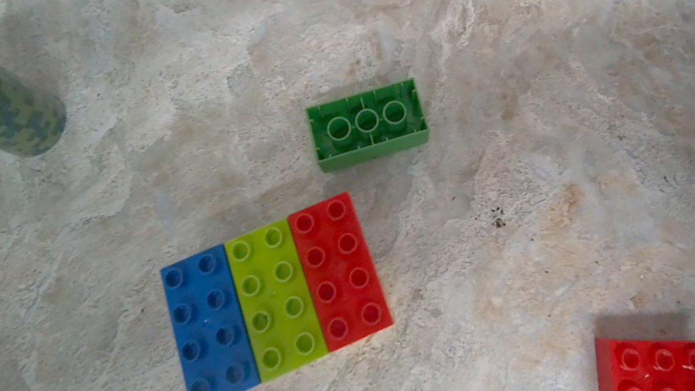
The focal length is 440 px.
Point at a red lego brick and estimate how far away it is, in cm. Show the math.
Pixel: (332, 246)
Opposite edges: (308, 282), (371, 260)
Size in pixels = √((371 - 308)² + (282 - 260)²) = 67 px
True size ≈ 3.0 cm
Depth = focal length · true size / size in pixels = 440 · 3.0 / 67 = 19.7 cm
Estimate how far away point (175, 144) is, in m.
0.258
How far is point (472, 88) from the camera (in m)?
0.264
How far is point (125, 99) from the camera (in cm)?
26.5
